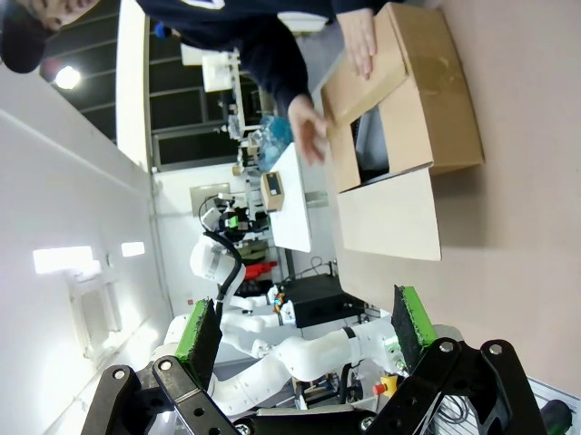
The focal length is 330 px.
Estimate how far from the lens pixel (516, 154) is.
13.8 inches

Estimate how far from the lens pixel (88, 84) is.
163.9 inches

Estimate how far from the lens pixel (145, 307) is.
154.8 inches

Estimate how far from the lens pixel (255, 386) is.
35.2 inches

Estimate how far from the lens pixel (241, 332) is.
105.3 inches

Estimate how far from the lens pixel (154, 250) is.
194.9 inches

